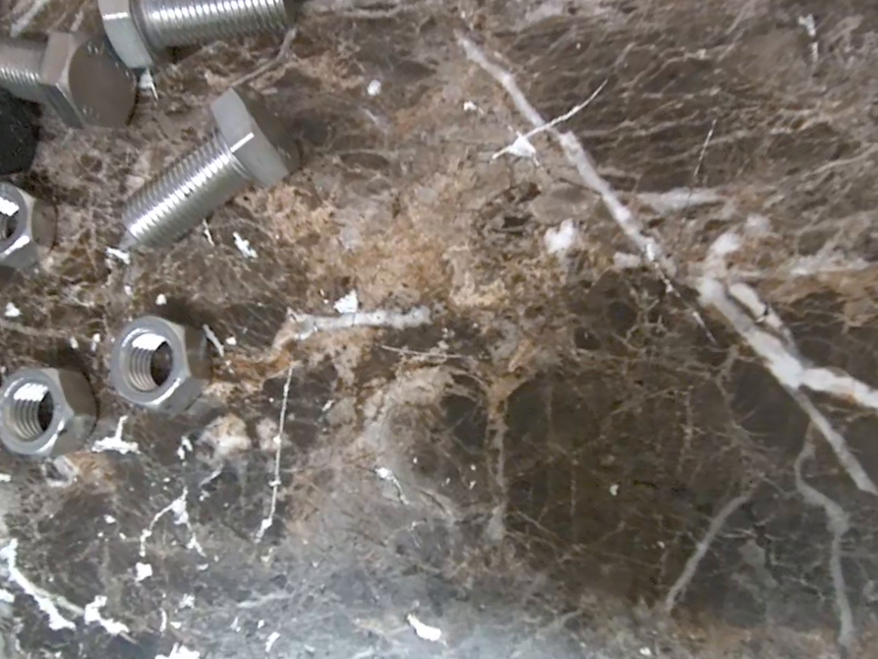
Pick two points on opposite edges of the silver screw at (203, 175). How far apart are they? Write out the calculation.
True span ≈ 5.5 cm
Edge pixels: (123, 237), (277, 118)
Apparent span = √((277 − 123)² + (237 − 118)²) = 195 px
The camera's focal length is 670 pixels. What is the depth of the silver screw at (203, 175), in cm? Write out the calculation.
Distance = focal length × true span ÷ apparent span = 670 × 5.5 ÷ 195 = 18.9 cm
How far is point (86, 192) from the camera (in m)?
0.21
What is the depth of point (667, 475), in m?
0.17
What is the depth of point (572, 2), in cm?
18.2
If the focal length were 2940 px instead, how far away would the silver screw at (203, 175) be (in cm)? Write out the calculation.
Distance = focal length × true span ÷ apparent span = 2940 × 5.5 ÷ 195 = 82.9 cm
